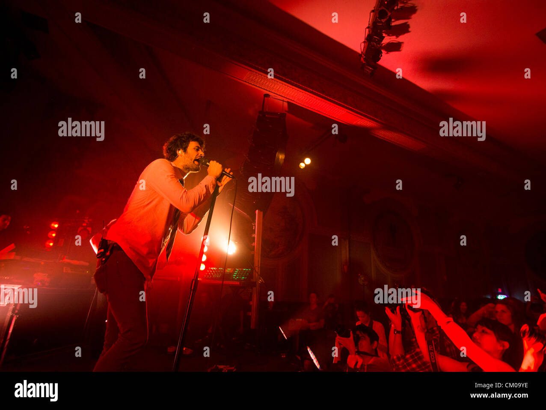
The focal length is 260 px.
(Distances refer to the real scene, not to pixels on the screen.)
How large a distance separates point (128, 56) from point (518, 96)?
21.6ft

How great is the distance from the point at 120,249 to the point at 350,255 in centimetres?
697

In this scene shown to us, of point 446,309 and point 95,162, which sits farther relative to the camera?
point 446,309

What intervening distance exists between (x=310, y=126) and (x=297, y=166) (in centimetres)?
192

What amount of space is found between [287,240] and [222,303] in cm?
252

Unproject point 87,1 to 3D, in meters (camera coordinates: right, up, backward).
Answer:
(-2.04, 2.23, -2.80)

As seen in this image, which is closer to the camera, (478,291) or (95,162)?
(95,162)

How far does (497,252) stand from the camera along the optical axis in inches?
391

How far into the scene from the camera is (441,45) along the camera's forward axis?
3632 millimetres

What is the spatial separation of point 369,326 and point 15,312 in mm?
3954

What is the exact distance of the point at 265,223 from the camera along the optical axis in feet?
21.8

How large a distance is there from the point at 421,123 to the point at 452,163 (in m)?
1.60

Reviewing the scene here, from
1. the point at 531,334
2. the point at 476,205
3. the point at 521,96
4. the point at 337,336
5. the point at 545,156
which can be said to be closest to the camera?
the point at 531,334

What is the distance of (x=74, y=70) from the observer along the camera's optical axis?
4.06m

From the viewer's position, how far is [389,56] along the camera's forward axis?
12.5 feet

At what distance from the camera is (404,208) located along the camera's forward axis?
8929 millimetres

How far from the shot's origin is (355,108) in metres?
4.32

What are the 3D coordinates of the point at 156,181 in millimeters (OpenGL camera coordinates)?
(-700, 144, -1540)

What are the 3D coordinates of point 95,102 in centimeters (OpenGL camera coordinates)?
(-335, 193, -481)

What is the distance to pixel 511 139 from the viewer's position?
5684 millimetres

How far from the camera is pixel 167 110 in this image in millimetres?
5057

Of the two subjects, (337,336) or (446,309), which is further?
(446,309)

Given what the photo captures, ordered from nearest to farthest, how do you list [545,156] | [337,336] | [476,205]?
[337,336] < [545,156] < [476,205]
